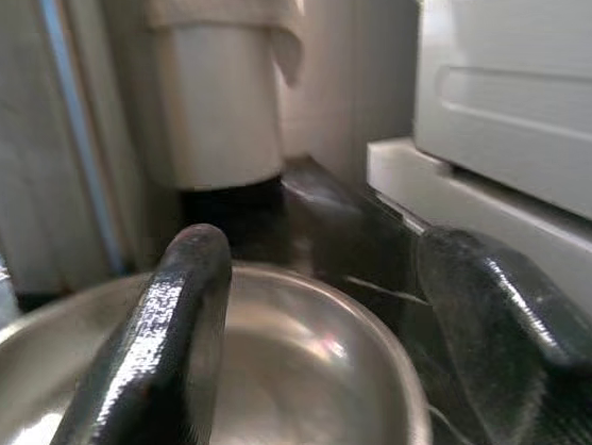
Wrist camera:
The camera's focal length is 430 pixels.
**Question:** Distance of the empty bowl seen at [290, 392] from the lens?
**Answer:** 7.6 inches

**Question:** distance from the point at [461, 73] to the point at [554, 331]?
**Answer:** 12.9 inches

**Question:** Of the two, the point at [186, 262] and the point at [404, 390], which one is farther back?
**Answer:** The point at [404, 390]

**Question:** Tell me the distance from the viewpoint to the point at [102, 127].
**Answer:** 9.6 inches

**Question:** Say the depth of the point at [554, 331].
**Answer:** 2.4 inches

**Question:** Which one is more distant from the lens: the point at [461, 73] or the point at [46, 200]?
**Answer:** The point at [461, 73]

**Question:** camera to the point at [447, 124] distance pls
**Answer:** 14.4 inches

